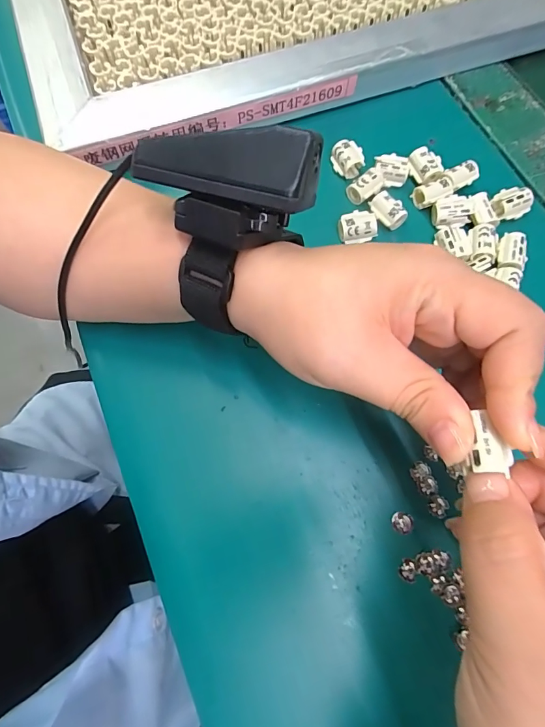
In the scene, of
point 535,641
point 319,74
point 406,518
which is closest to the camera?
point 535,641

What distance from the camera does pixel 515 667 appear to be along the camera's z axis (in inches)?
4.14

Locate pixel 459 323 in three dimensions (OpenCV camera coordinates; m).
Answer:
(0.062, -0.013, 0.136)

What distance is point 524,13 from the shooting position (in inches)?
11.31

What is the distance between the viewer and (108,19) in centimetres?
30.2

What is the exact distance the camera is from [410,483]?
217 millimetres

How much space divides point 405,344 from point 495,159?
0.691ft

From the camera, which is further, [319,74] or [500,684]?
[319,74]

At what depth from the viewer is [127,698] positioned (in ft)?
0.730

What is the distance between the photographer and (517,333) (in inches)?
5.02

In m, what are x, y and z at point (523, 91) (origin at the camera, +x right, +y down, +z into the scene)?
(0.182, -0.198, 0.299)

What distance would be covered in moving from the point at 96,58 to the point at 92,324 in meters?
0.197

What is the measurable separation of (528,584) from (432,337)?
0.079 meters

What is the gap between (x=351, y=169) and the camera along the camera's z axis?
0.272 m

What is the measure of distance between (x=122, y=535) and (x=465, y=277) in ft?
1.102

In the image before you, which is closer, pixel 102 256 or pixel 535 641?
pixel 535 641

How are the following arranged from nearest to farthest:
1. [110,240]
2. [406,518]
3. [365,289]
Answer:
[365,289] < [110,240] < [406,518]

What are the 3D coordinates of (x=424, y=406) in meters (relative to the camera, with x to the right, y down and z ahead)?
(0.054, 0.015, 0.147)

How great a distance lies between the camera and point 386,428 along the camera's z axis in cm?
22.3

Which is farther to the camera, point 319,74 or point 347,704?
point 319,74

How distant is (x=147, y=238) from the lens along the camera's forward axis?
7.31 inches

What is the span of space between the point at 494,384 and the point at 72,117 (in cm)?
28.9

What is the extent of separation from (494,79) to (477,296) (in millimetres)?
273
